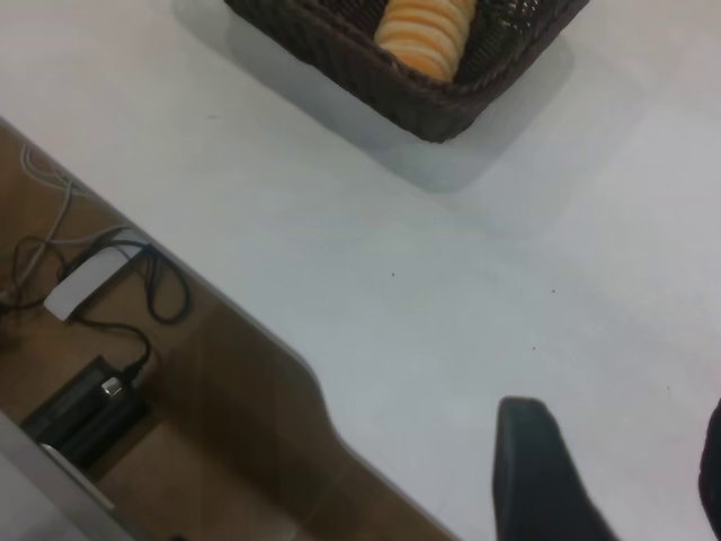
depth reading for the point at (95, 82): 52.2 cm
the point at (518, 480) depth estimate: 9.6 cm
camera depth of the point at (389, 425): 41.7 cm
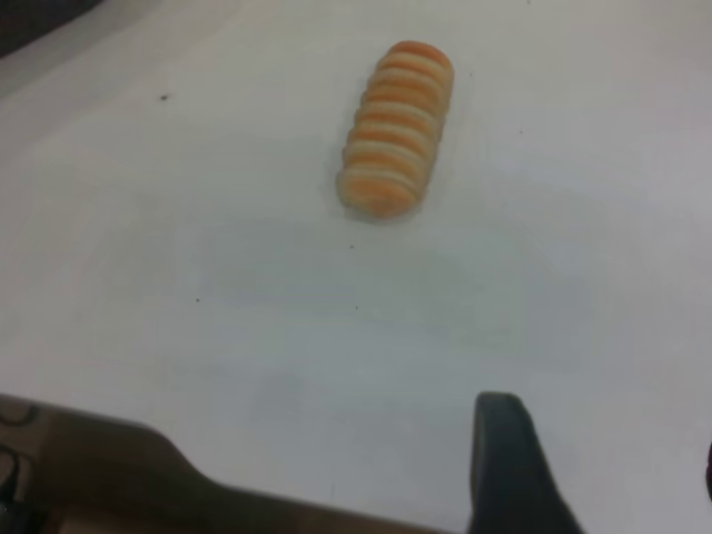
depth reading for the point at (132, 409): 41.4 cm
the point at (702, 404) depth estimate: 43.2 cm
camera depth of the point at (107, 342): 43.1 cm
